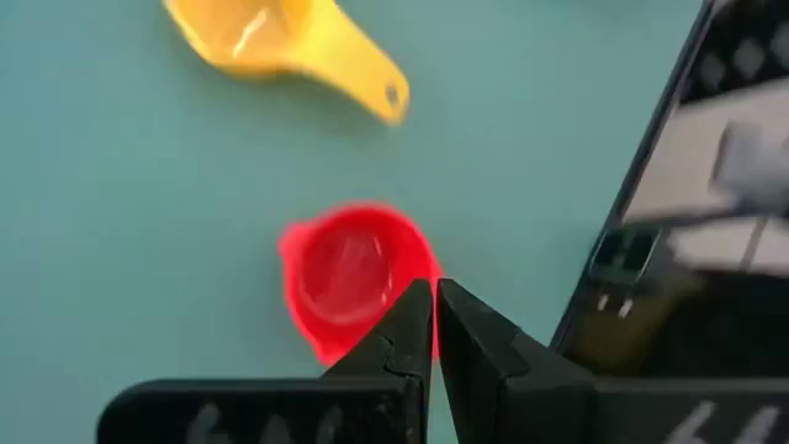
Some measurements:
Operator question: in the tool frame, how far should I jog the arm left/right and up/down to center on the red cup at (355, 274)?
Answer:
1.4 in left, then 2.2 in down.
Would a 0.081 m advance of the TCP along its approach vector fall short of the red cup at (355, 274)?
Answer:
Yes.
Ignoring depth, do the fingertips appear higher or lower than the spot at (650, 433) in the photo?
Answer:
Higher.
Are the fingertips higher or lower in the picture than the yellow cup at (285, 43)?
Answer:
Lower.
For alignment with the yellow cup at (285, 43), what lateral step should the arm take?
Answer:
2.7 in left.
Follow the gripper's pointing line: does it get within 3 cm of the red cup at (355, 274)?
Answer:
No.
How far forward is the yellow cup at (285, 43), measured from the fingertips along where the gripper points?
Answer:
4.9 in.
